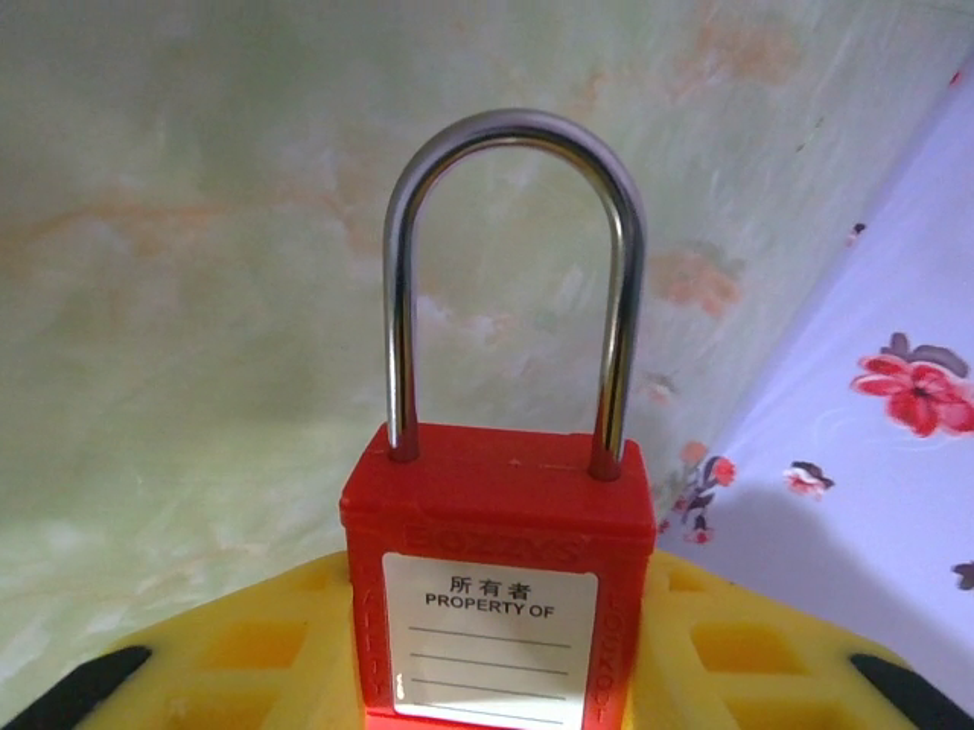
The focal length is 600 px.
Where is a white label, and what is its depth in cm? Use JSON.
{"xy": [492, 639], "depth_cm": 7.6}
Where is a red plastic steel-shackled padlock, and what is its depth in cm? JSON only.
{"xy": [498, 548], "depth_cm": 7.1}
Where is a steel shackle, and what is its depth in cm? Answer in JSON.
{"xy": [522, 128], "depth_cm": 6.4}
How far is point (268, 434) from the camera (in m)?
0.11
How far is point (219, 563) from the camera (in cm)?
11.9
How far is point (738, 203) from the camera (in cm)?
25.7
